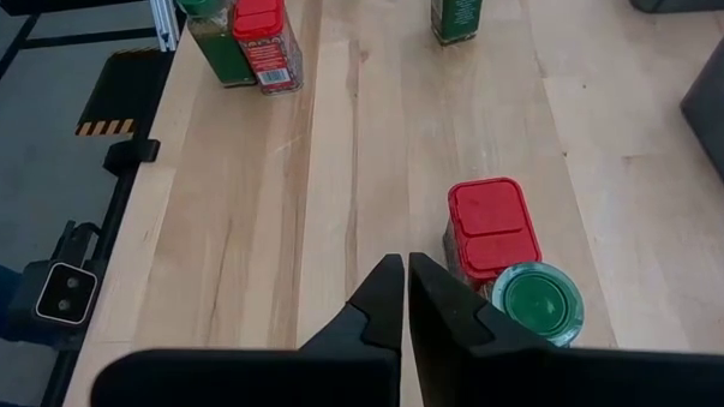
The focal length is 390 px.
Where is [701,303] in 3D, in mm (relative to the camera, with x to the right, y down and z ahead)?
(247, 72, 277)

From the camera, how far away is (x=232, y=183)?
0.381 metres

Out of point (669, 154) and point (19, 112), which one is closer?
point (669, 154)

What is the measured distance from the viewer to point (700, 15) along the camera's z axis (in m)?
0.400

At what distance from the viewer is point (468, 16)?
1.307 ft

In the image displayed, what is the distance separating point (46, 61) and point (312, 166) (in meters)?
2.253

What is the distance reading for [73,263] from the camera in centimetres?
33.1

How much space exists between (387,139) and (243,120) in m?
0.158

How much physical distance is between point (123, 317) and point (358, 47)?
35.9 cm

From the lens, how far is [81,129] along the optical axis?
5.462ft

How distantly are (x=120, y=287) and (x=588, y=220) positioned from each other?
40.7cm

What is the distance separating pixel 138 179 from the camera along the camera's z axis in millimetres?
398

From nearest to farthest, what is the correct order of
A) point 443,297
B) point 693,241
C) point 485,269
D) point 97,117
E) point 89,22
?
point 443,297 < point 485,269 < point 693,241 < point 97,117 < point 89,22

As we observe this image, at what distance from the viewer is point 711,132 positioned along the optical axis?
0.319 meters

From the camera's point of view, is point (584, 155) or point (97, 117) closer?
point (584, 155)

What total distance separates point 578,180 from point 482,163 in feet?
0.269

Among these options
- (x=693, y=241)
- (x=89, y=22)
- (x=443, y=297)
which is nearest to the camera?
(x=443, y=297)

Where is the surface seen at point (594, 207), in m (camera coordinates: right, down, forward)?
(0.195, 0.003, 0.321)

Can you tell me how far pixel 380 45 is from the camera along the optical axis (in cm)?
44.1

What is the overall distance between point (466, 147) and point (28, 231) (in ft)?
5.674

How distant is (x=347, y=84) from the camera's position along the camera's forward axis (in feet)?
1.378

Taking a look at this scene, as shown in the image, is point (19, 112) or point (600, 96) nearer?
point (600, 96)

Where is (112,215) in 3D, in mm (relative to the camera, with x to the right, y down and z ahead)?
(-245, 12, 381)
